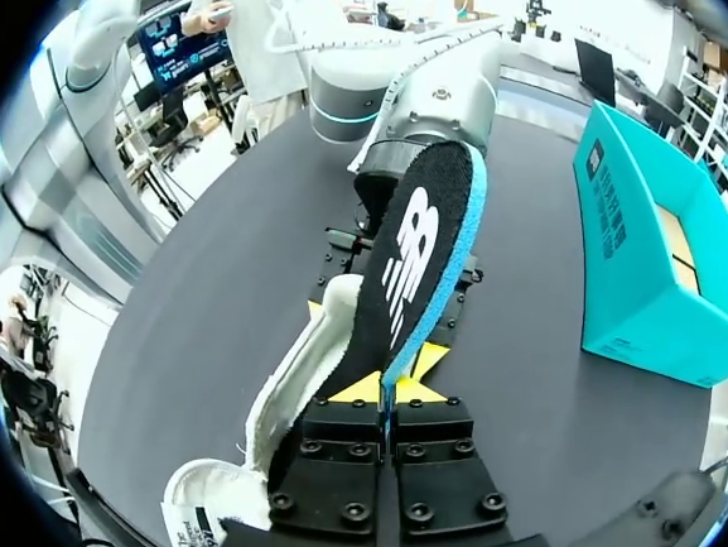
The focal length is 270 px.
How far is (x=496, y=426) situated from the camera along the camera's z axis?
18.2 cm

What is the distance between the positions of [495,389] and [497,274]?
4.83 inches

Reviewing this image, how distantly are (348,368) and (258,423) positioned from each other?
0.067 meters

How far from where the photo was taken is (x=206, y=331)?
283 millimetres

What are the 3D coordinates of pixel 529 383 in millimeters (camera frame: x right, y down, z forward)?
(150, 102, 194)

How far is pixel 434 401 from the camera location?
8.3cm

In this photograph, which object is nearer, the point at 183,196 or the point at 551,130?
the point at 551,130

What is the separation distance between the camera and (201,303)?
12.10 inches

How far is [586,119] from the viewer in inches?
18.47

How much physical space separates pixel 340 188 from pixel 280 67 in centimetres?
66.4

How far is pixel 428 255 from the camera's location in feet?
0.285

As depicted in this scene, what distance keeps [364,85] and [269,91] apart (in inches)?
28.32

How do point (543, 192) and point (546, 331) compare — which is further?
point (543, 192)

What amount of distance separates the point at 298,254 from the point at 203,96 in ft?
15.741

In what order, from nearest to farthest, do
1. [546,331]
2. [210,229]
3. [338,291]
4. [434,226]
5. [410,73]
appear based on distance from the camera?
1. [434,226]
2. [338,291]
3. [410,73]
4. [546,331]
5. [210,229]

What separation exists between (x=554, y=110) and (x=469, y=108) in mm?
617

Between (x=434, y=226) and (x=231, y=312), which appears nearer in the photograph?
(x=434, y=226)

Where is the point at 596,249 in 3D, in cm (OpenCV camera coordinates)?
(26.5, -2.9, 21.8)

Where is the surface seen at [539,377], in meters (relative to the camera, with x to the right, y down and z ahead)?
(0.162, 0.098, 0.195)

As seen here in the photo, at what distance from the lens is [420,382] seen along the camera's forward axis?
0.713 ft

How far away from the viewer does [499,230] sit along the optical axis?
11.42 inches

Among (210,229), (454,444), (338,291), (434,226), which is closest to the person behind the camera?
(454,444)

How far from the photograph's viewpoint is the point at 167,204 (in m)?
1.115
